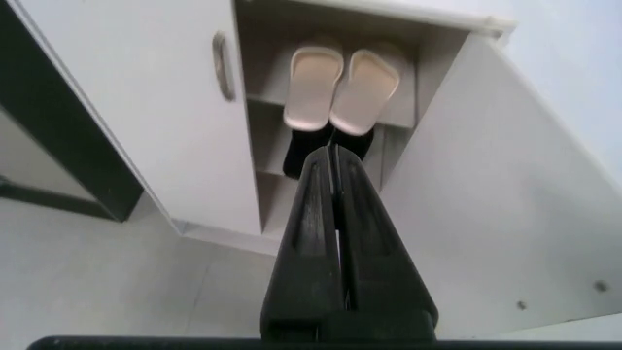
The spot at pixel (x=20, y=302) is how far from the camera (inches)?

36

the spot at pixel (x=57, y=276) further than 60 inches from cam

no

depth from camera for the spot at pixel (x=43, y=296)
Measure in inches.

37

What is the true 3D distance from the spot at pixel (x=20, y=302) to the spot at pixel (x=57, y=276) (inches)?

4

